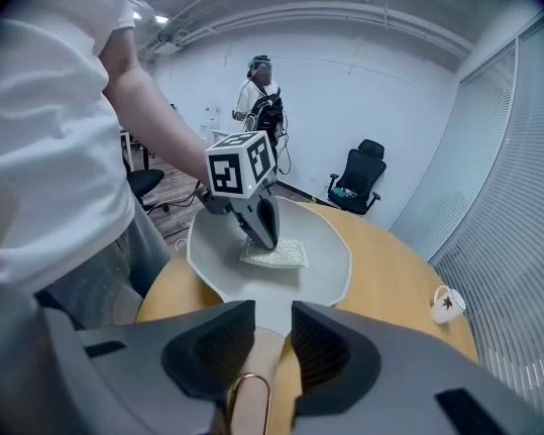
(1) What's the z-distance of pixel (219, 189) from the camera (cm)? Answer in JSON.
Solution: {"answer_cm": 20.0}
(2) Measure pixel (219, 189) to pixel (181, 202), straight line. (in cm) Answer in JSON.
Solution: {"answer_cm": 197.7}
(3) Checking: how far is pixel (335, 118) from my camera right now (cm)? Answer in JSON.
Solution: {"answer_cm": 195.9}
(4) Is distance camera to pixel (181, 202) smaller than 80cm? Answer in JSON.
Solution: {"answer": false}
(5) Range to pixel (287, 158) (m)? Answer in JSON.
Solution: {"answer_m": 2.647}
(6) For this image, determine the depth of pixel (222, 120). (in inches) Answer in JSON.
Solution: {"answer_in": 115.1}
